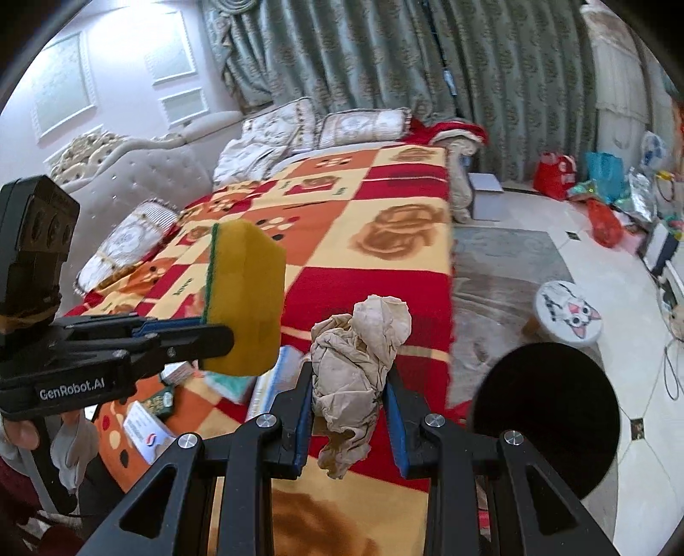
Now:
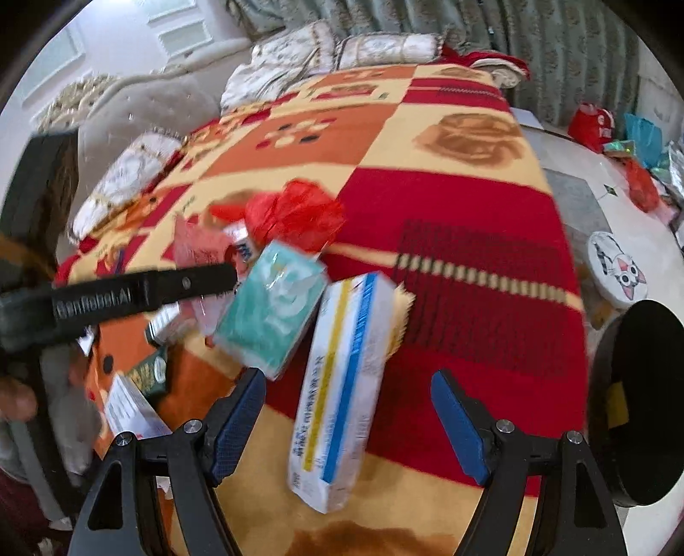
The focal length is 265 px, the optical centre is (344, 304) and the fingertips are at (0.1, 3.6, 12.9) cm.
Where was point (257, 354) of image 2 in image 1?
[230, 391]
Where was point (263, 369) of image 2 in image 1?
[235, 400]
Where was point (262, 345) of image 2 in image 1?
[233, 386]
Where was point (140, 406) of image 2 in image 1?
[158, 423]
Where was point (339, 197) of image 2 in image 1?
[287, 294]
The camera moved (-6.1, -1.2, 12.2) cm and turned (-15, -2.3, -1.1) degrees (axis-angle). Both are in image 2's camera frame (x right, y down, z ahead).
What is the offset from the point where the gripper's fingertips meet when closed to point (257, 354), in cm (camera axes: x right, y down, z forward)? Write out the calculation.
Match in image 1: (230, 391)
Lens distortion: too large to triangulate
Depth ≈ 15.6 cm
Right of the camera ≈ -5.4 cm
Down from the camera ≈ 3.1 cm
From the fingertips = (right, down, depth) − fingertips = (-5.4, 3.1, 15.6) − (0.1, 3.6, 12.9) = (-5.5, -0.5, 2.7) cm
Is that point where the fingertips would close? no
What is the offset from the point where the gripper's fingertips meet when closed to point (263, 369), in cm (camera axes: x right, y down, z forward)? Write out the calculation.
Match in image 1: (235, 400)
Lens distortion: too large to triangulate
Depth ≈ 15.5 cm
Right of the camera ≈ -5.0 cm
Down from the camera ≈ 4.0 cm
From the fingertips = (right, down, depth) − fingertips = (-5.0, 4.0, 15.5) − (0.1, 3.6, 12.9) = (-5.1, 0.4, 2.6) cm
Is that point where the fingertips would close? no
